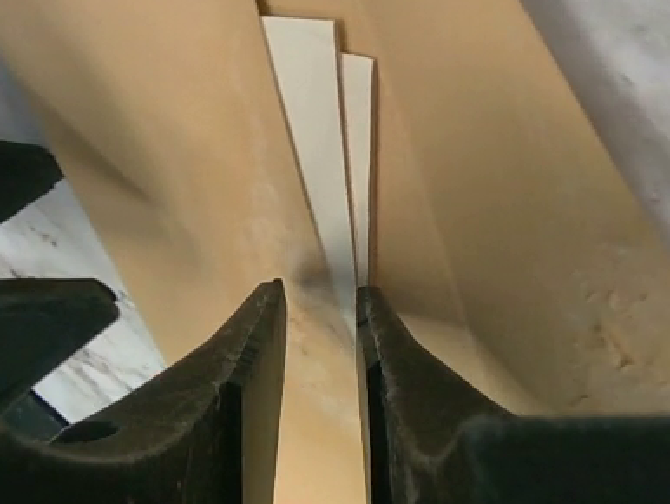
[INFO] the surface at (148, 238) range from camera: 18.7 centimeters
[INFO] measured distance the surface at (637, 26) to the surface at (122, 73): 11.2 centimeters
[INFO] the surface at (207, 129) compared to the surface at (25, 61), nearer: the surface at (207, 129)
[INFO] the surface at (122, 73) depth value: 15.7 centimeters
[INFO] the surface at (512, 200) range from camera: 12.2 centimeters
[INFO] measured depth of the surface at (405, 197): 13.3 centimeters
